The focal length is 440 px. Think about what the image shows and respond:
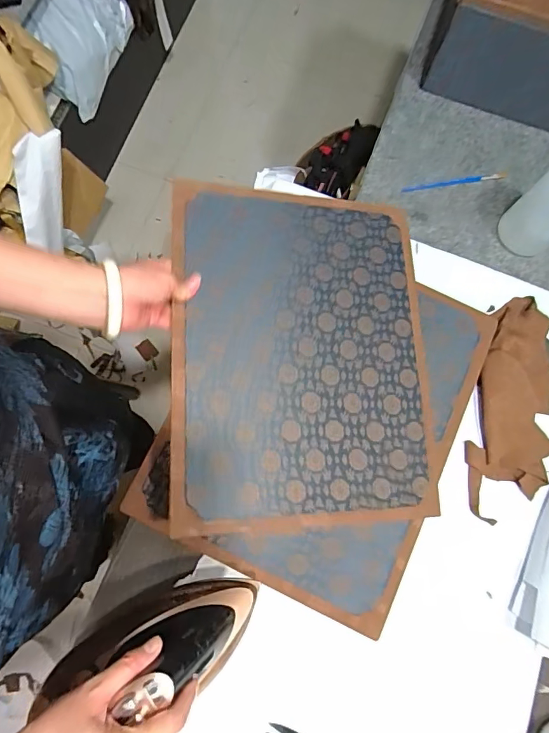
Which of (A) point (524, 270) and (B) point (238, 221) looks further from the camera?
(A) point (524, 270)

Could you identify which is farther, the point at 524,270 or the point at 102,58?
the point at 102,58

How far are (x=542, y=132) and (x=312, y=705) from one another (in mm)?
890

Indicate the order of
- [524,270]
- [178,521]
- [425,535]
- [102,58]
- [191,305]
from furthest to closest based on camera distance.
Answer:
[102,58] > [524,270] > [425,535] > [191,305] > [178,521]

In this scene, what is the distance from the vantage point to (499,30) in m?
0.583

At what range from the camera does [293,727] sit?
52.9 centimetres

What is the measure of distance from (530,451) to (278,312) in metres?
0.396

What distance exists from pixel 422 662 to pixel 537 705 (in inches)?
5.95

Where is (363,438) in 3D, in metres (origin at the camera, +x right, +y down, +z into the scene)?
(0.109, 0.088, 0.538)

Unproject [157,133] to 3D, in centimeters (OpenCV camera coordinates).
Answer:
(-35.9, -71.8, 135.4)

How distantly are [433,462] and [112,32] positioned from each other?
3.935 feet

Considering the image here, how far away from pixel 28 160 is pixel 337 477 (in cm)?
88.5

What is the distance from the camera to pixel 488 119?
27.26 inches

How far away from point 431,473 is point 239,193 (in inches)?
17.08

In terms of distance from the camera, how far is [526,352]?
625 millimetres

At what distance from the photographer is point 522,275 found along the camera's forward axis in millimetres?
652

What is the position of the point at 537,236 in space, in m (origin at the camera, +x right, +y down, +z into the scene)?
(0.364, -0.180, 0.607)

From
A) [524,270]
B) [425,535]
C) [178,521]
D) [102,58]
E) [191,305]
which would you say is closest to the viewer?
[178,521]

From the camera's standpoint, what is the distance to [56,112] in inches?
42.80

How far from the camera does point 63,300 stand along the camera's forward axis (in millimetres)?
420

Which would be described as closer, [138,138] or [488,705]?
[488,705]

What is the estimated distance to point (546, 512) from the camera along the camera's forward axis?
0.590m

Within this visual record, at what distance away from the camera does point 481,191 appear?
0.660 metres
